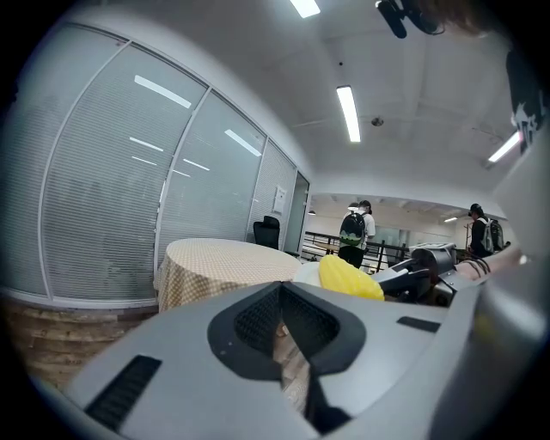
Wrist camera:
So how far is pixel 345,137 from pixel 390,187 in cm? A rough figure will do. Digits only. 164
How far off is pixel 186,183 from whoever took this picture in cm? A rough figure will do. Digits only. 108
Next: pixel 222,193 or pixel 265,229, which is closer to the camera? pixel 222,193
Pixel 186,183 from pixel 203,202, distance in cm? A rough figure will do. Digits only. 25
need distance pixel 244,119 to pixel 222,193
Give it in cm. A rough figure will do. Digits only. 107
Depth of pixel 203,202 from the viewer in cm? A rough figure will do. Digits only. 125
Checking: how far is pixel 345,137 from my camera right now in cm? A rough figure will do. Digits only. 272
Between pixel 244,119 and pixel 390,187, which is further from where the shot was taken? pixel 390,187
